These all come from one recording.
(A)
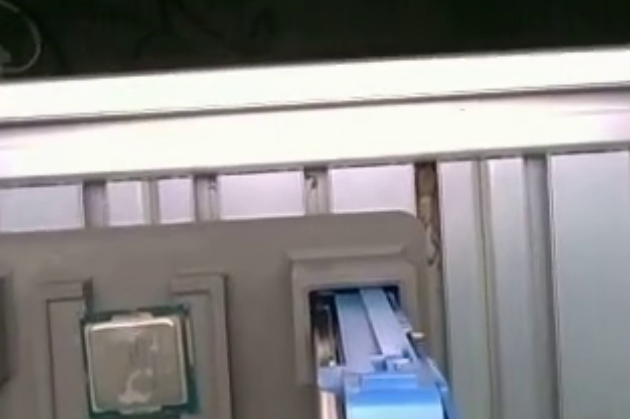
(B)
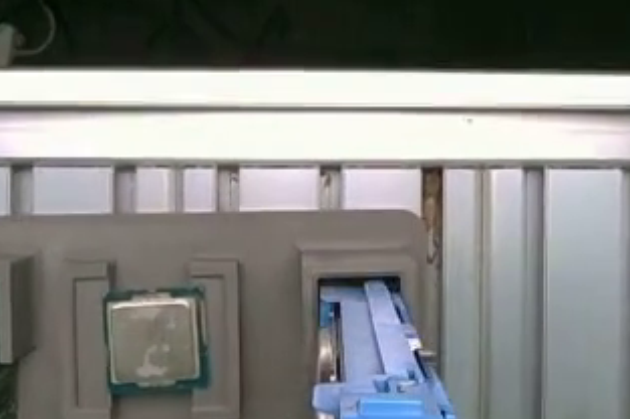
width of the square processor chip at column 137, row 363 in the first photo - 36 mm.
